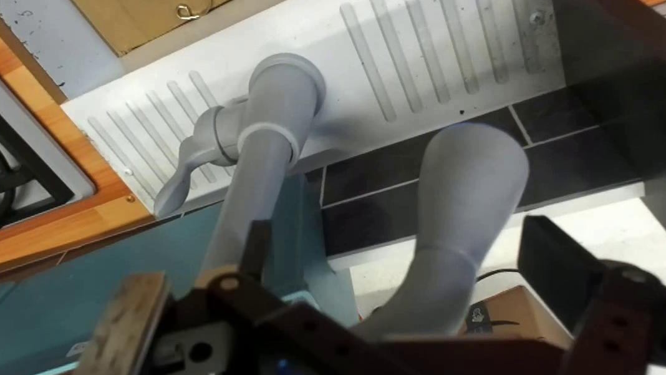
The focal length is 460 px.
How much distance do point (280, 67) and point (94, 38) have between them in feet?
0.68

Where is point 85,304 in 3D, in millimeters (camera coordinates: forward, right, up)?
(270, -147, -69)

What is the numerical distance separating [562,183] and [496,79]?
0.09 meters

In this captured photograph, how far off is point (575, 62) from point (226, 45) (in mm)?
207

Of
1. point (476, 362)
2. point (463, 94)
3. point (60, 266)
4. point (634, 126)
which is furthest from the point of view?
point (60, 266)

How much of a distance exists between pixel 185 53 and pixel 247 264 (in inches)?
8.59

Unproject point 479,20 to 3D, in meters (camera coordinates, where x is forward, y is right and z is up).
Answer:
(0.271, 0.086, 0.098)

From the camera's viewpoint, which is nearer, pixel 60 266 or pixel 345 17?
pixel 345 17

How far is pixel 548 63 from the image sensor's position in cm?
28.3

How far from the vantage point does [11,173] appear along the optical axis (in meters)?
0.34

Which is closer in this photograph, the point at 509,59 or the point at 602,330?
the point at 602,330

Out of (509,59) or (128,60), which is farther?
(128,60)

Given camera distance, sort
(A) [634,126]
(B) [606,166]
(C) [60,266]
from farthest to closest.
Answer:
(C) [60,266], (B) [606,166], (A) [634,126]

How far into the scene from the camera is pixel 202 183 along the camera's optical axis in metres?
0.36

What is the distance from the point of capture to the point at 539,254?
0.15 metres

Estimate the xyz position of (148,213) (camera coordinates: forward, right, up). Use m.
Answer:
(0.395, -0.161, -0.023)

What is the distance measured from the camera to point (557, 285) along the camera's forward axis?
0.14m

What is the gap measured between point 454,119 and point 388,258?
112mm

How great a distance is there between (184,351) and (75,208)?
1.130 feet

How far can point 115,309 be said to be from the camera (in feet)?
0.33

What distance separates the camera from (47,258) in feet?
1.44

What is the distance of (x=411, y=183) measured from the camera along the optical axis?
0.28 m

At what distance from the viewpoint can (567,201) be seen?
22.1 cm
